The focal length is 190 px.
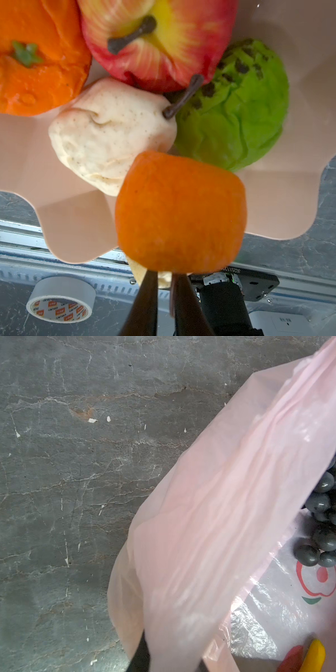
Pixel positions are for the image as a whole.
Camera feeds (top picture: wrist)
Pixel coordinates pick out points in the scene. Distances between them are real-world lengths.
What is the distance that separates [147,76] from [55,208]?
11.9 centimetres

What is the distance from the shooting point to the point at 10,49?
0.06 meters

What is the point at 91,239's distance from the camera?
15.3 cm

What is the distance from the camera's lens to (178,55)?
0.243 ft

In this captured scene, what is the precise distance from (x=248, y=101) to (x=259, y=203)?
0.09m

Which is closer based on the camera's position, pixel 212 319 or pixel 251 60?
pixel 251 60

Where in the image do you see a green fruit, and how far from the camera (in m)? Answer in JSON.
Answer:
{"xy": [237, 111], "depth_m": 0.091}

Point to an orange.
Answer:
(179, 212)

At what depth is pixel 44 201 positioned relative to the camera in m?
0.14

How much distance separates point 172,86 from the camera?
0.288ft

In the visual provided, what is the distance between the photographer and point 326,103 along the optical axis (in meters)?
0.12

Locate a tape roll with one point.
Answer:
(61,300)

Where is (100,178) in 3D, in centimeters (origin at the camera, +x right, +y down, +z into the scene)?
(-3.7, 0.6, 10.2)

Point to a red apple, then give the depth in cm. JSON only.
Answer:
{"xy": [159, 38], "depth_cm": 7.2}

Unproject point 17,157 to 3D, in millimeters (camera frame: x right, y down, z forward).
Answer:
(-101, -7, 126)

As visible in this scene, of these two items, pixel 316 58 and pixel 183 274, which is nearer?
pixel 183 274

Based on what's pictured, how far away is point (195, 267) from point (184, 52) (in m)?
0.08

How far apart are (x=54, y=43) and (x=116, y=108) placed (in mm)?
30

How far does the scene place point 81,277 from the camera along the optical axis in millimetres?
279

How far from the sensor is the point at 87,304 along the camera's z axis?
275 mm

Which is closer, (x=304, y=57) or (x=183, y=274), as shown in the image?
(x=183, y=274)
